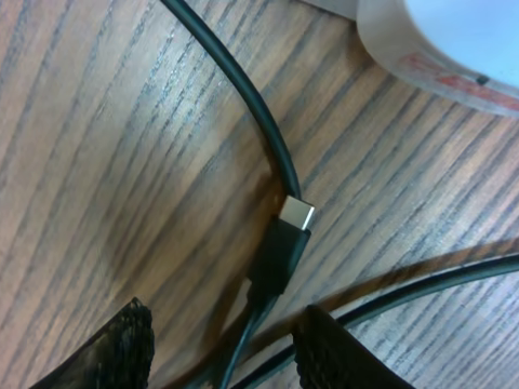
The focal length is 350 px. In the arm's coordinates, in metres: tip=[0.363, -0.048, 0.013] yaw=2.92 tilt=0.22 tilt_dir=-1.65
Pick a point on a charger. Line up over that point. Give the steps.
Charger: pixel (281, 246)
Spot straight below the gripper: (233, 283)
Offset right in the picture ≈ 0.014 m
Offset up in the picture ≈ 0.017 m
Picture right, in the arm's axes = (cos(yaw), sin(yaw)) = (cos(2.92), sin(2.92)) = (-0.976, 0.220)
Picture up, in the arm's axes = (-sin(yaw), cos(yaw)) = (-0.220, -0.976)
Move = offset right · picture right + offset up · picture up = 0.014 · (-0.976, 0.220) + 0.017 · (-0.220, -0.976) = (-0.017, -0.014) m
Goal = tip + move = (0.363, -0.048) + (-0.017, -0.014) = (0.346, -0.062) m
Length of the move = √((-0.017)² + (-0.014)²) = 0.022 m
Lined up before moving (within 0.02 m)? 0.022 ≥ 0.02, so no
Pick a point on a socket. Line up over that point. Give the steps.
Socket: pixel (473, 54)
Spot straight below the gripper: (233, 283)
Offset right in the picture ≈ 0.037 m
Offset up in the picture ≈ 0.064 m
Picture right, in the arm's axes = (cos(yaw), sin(yaw)) = (cos(2.92), sin(2.92)) = (-0.976, 0.220)
Picture up, in the arm's axes = (-sin(yaw), cos(yaw)) = (-0.220, -0.976)
Move = offset right · picture right + offset up · picture up = 0.037 · (-0.976, 0.220) + 0.064 · (-0.220, -0.976) = (-0.050, -0.054) m
Goal = tip + move = (0.363, -0.048) + (-0.050, -0.054) = (0.313, -0.102) m
Length of the move = √((-0.050)² + (-0.054)²) = 0.074 m
Lined up before moving (within 0.02 m)? 0.074 ≥ 0.02, so no
